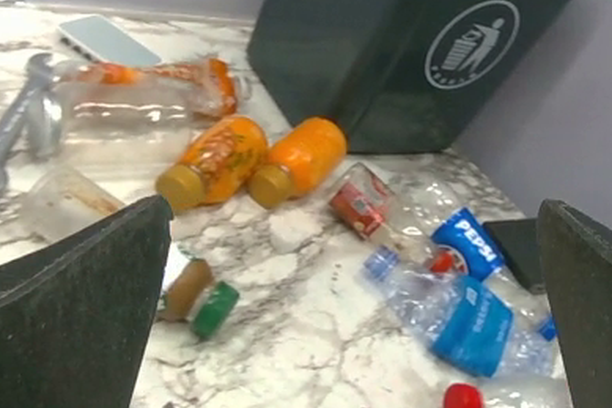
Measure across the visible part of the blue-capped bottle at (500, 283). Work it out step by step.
Actual size ≈ 24.1 cm
Opposite edges: (416, 186), (549, 339)
Apparent size = √((549 − 416)² + (339 − 186)²) = 203 px
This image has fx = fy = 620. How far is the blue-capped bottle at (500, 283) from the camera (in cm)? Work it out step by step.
Distance = focal length × actual size ÷ apparent size = 620 × 24.1 ÷ 203 = 73.6 cm
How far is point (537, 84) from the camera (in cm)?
89.6
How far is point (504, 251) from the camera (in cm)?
73.8
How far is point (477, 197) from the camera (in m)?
0.861
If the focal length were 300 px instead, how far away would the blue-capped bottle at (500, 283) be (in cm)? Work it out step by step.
Distance = focal length × actual size ÷ apparent size = 300 × 24.1 ÷ 203 = 35.6 cm
